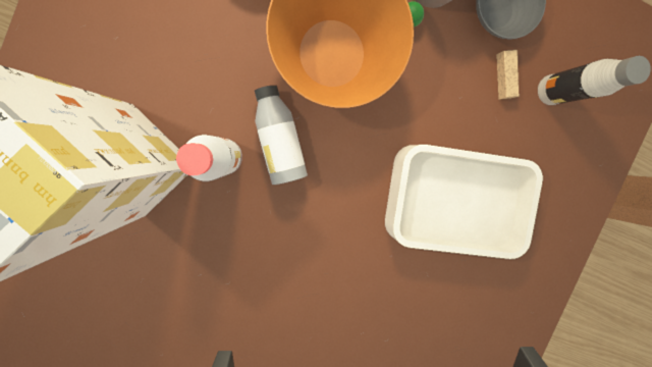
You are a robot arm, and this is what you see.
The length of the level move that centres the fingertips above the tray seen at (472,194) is 0.215 metres.
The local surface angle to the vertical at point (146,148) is 0°.
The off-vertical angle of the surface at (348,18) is 26°.
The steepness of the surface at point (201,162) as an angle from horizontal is 0°.
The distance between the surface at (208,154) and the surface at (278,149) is 0.119 metres.
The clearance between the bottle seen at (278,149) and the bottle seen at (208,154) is 0.030 metres.
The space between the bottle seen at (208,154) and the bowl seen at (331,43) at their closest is 0.095 metres.
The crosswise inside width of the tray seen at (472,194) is 0.121 metres.
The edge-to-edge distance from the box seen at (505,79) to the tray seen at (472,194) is 0.083 metres.
